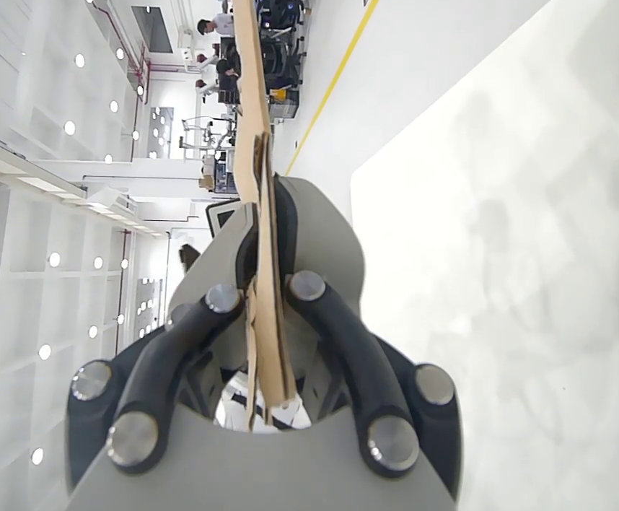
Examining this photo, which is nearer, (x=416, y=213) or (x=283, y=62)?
(x=416, y=213)

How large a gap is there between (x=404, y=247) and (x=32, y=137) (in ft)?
19.75

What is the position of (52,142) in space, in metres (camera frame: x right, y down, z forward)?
(-4.225, -1.799, 4.914)

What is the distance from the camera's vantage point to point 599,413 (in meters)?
0.26

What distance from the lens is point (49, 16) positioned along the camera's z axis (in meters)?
4.35

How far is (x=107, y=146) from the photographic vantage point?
21.195 feet

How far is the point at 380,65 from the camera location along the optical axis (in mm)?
2050

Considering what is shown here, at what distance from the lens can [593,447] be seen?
265 mm

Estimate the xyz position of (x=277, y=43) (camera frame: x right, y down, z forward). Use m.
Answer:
(-0.406, -2.644, 3.899)

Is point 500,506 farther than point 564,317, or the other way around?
point 500,506

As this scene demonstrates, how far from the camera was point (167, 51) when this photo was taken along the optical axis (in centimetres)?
670.3

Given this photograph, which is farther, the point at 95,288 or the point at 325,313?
the point at 95,288

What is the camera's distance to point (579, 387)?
27.5 centimetres

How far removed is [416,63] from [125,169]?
5464mm

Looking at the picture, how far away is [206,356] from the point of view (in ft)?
0.27

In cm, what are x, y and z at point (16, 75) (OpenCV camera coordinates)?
(-406.9, -244.6, 390.6)

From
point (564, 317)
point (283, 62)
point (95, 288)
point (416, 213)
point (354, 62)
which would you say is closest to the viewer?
point (564, 317)

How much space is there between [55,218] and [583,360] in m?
6.91

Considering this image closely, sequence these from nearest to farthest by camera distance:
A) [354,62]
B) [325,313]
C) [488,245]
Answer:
[325,313] < [488,245] < [354,62]

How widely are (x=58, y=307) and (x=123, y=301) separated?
1.89m

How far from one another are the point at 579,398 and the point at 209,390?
11.98 inches

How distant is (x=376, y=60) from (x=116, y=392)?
2.44m

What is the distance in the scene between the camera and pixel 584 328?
267 mm
